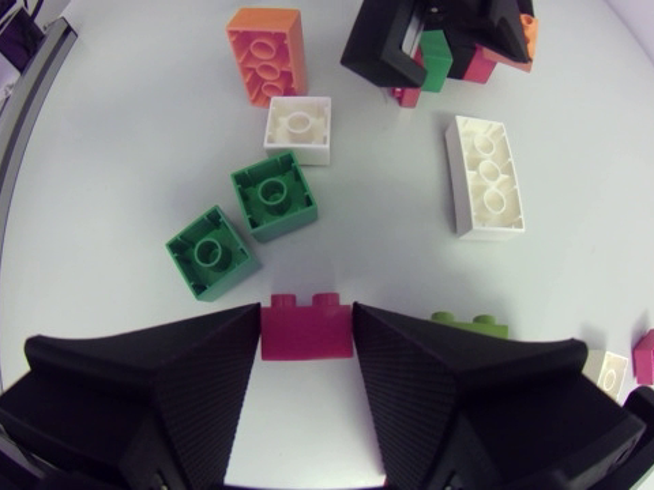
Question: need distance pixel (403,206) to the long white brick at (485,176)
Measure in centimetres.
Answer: Best guess: 4.8 cm.

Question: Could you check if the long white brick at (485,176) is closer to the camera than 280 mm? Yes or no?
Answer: yes

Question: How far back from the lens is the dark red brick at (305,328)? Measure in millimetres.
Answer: Maybe 144 mm.

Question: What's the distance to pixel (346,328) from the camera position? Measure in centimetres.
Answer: 14.5 cm or so.

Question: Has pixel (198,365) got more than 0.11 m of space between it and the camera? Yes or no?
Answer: no

